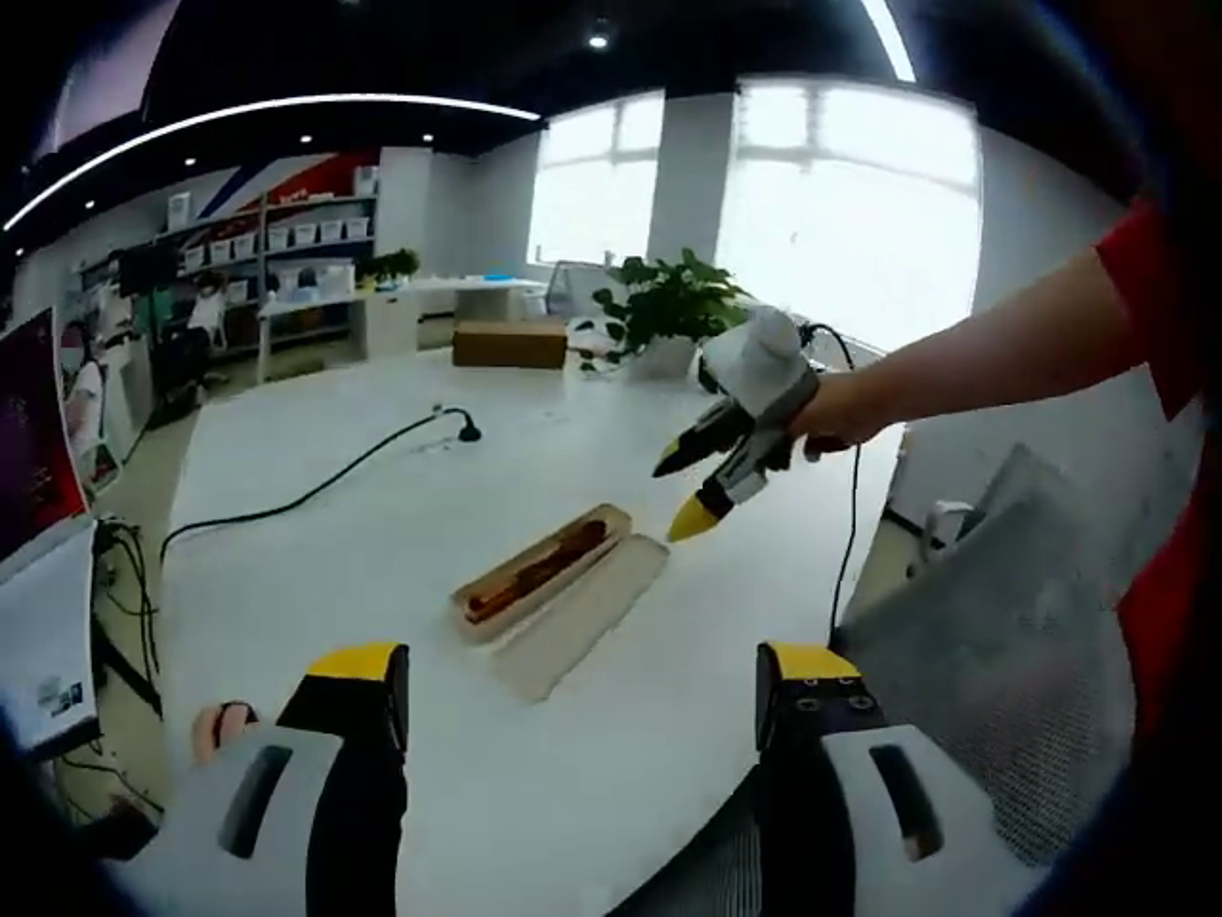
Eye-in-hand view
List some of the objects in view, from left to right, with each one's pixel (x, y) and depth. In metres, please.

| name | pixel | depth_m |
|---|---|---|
| white storage bin | [331, 230] | 3.715 |
| white storage bin | [365, 178] | 3.712 |
| green potted plant | [403, 262] | 2.824 |
| brown cardboard box | [514, 344] | 0.999 |
| green potted plant | [665, 312] | 1.006 |

